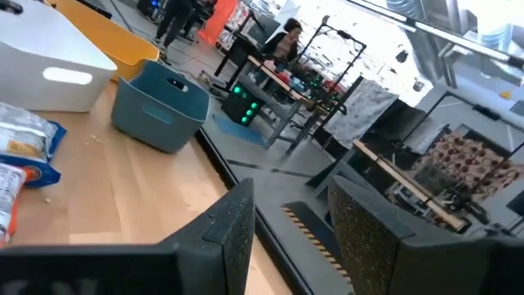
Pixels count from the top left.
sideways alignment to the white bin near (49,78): 272 mm left
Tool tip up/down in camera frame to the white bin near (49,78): up
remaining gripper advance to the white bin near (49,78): 235 mm
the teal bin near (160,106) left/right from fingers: 159 mm left
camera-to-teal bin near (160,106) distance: 383 mm
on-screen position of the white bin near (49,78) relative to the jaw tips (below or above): above
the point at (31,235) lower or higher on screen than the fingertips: lower
